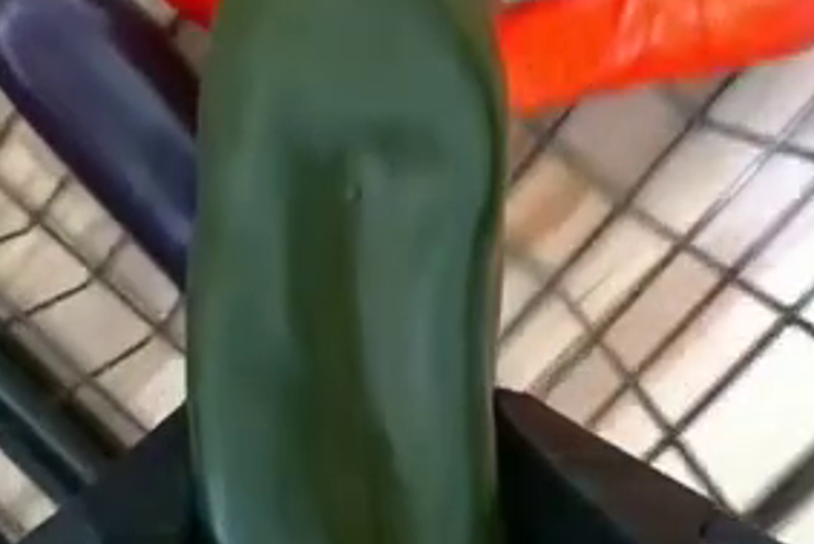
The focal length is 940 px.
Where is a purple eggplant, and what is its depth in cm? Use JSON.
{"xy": [87, 67], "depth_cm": 23.5}
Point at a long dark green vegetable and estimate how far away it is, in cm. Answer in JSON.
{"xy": [349, 102], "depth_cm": 8.7}
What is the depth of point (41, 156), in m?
0.285
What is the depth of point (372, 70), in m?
0.088
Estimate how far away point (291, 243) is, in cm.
8.3
